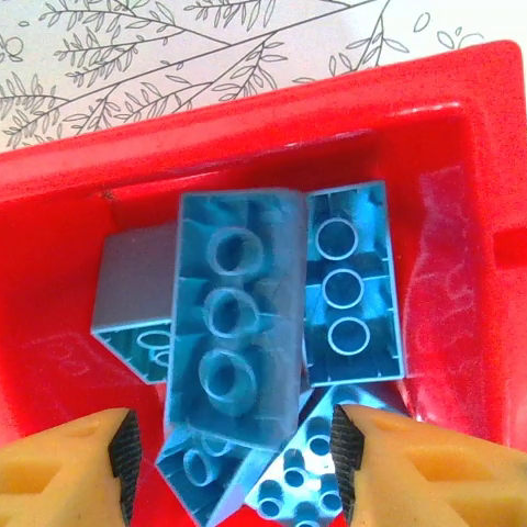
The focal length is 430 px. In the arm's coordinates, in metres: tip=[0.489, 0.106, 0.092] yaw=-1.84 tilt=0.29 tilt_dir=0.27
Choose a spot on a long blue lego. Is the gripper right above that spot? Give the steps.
Long blue lego: pixel (233, 317)
Spot straight below the gripper: (244, 392)
Offset right in the picture: about -0.003 m
Offset up in the picture: about 0.018 m
Picture right, in the arm's axes = (cos(yaw), sin(yaw)) = (cos(-1.84), sin(-1.84)) = (-0.266, -0.964)
Picture up, in the arm's axes = (-sin(yaw), cos(yaw)) = (0.964, -0.266)
Move = offset right * picture right + offset up * picture up = -0.003 * (-0.266, -0.964) + 0.018 * (0.964, -0.266) = (0.018, -0.002) m
Goal = tip + move = (0.489, 0.106) + (0.018, -0.002) = (0.507, 0.104) m
Distance to move = sqrt(0.018^2 + (-0.002)^2) = 0.018 m
Lined up (within 0.02 m)? 0.018 < 0.02, so yes
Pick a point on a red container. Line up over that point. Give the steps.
Red container: pixel (19, 275)
Spot straight below the gripper: (244, 392)
Offset right in the picture: about -0.055 m
Offset up in the picture: about 0.030 m
Picture right, in the arm's axes = (cos(yaw), sin(yaw)) = (cos(-1.84), sin(-1.84)) = (-0.266, -0.964)
Picture up, in the arm's axes = (-sin(yaw), cos(yaw)) = (0.964, -0.266)
Move = offset right * picture right + offset up * picture up = -0.055 * (-0.266, -0.964) + 0.030 * (0.964, -0.266) = (0.044, 0.045) m
Goal = tip + move = (0.489, 0.106) + (0.044, 0.045) = (0.533, 0.151) m
Distance to move = sqrt(0.044^2 + 0.045^2) = 0.063 m
Already lined up (within 0.02 m)? 0.063 >= 0.02, so no
